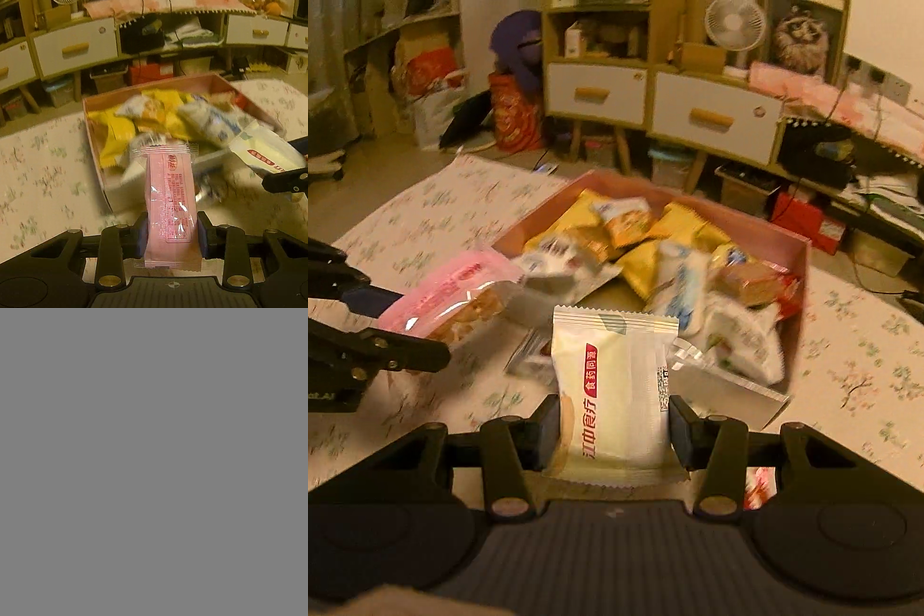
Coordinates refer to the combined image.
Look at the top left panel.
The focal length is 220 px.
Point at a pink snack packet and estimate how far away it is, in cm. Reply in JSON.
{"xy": [170, 205], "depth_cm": 14.5}
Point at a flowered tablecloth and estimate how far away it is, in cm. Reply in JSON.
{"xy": [27, 167], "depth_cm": 29.5}
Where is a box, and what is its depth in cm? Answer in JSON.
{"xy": [92, 137], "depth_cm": 27.7}
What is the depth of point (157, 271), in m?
0.196
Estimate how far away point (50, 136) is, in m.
0.343
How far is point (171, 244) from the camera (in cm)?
13.3
